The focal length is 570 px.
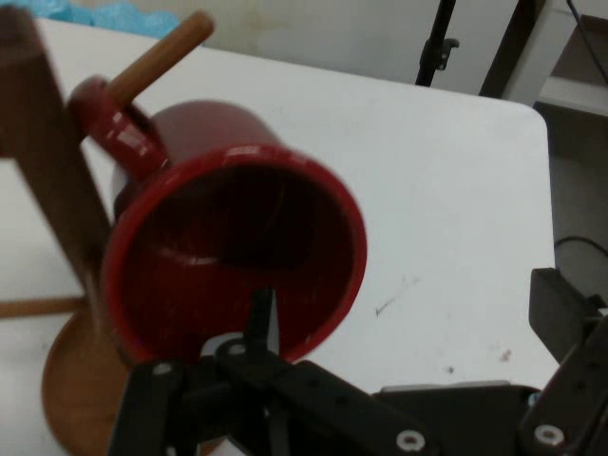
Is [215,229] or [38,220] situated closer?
[215,229]

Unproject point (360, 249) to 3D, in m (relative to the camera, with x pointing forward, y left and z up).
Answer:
(0.231, -0.022, -0.009)

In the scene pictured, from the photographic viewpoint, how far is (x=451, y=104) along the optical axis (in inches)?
23.81

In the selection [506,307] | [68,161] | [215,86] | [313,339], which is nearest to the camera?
[68,161]

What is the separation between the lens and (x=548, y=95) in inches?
43.08

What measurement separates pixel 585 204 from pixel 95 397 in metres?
1.15

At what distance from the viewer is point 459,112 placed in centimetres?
59.8

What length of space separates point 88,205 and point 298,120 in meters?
0.37

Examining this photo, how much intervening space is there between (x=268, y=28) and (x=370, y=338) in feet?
2.54

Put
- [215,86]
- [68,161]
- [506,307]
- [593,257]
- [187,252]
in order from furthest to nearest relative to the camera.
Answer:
[593,257]
[215,86]
[506,307]
[187,252]
[68,161]

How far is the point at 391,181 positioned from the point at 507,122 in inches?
5.97

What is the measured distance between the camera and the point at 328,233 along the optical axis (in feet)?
0.85

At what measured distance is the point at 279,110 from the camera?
0.58m

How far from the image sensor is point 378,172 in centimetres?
54.8

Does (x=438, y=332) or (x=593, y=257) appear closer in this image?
(x=438, y=332)

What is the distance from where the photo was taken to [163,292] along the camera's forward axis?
26.5cm

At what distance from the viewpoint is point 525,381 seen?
44.4cm

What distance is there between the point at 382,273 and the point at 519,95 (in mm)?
751

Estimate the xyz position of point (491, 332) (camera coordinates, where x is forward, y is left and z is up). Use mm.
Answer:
(464, -150, -85)

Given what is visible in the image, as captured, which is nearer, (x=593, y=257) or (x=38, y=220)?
(x=38, y=220)

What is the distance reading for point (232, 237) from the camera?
0.30m

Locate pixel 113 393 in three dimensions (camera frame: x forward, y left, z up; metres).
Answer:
(0.404, 0.133, -0.116)

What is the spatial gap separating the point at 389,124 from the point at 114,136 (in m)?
0.42
